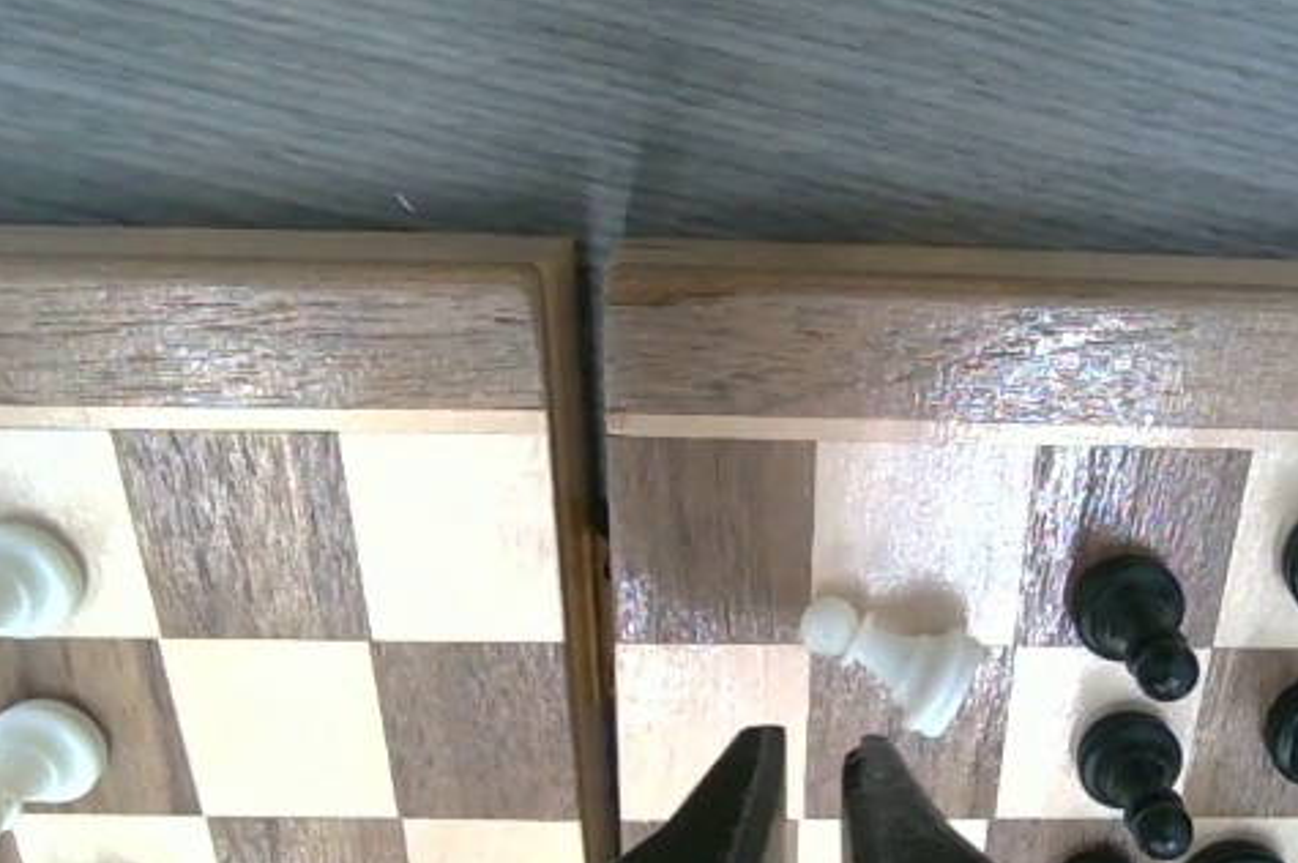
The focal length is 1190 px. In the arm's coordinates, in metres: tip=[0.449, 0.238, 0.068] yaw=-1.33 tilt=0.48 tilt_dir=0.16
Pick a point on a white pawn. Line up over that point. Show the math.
White pawn: pixel (927, 665)
Where the gripper would land: (800, 663)
Error right in the picture ≈ 0.017 m
Error up in the picture ≈ 0.004 m
Picture right, in the arm's axes = (cos(yaw), sin(yaw)) = (cos(-1.33), sin(-1.33)) = (0.238, -0.971)
Picture up, in the arm's axes = (-sin(yaw), cos(yaw)) = (0.971, 0.238)
Move = error right · picture right + error up · picture up = 0.017 · (0.238, -0.971) + 0.004 · (0.971, 0.238) = (0.008, -0.016) m
New position = tip + move = (0.449, 0.238) + (0.008, -0.016) = (0.457, 0.222) m
Distance to move = √(0.008² + (-0.016)²) = 0.018 m
Lined up before moving (within 0.02 m)? 0.018 < 0.02, so yes
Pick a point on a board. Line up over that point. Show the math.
Board: pixel (228, 400)
Where the gripper would land: (800, 663)
Error right in the picture ≈ -0.074 m
Error up in the picture ≈ 0.040 m
Picture right, in the arm's axes = (cos(yaw), sin(yaw)) = (cos(-1.33), sin(-1.33)) = (0.238, -0.971)
Picture up, in the arm's axes = (-sin(yaw), cos(yaw)) = (0.971, 0.238)
Move = error right · picture right + error up · picture up = -0.074 · (0.238, -0.971) + 0.040 · (0.971, 0.238) = (0.021, 0.081) m
New position = tip + move = (0.449, 0.238) + (0.021, 0.081) = (0.470, 0.319) m
Distance to move = √(0.021² + 0.081²) = 0.084 m
Lined up before moving (within 0.02 m)? 0.084 ≥ 0.02, so no
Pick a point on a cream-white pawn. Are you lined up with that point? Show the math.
Cream-white pawn: pixel (12, 596)
Where the gripper would land: (800, 663)
Error right in the picture ≈ -0.102 m
Error up in the picture ≈ 0.016 m
Picture right, in the arm's axes = (cos(yaw), sin(yaw)) = (cos(-1.33), sin(-1.33)) = (0.238, -0.971)
Picture up, in the arm's axes = (-sin(yaw), cos(yaw)) = (0.971, 0.238)
Move = error right · picture right + error up · picture up = -0.102 · (0.238, -0.971) + 0.016 · (0.971, 0.238) = (-0.009, 0.103) m
New position = tip + move = (0.449, 0.238) + (-0.009, 0.103) = (0.440, 0.341) m
Distance to move = √((-0.009)² + 0.103²) = 0.103 m
Lined up (within 0.02 m)? 0.103 ≥ 0.02, so no
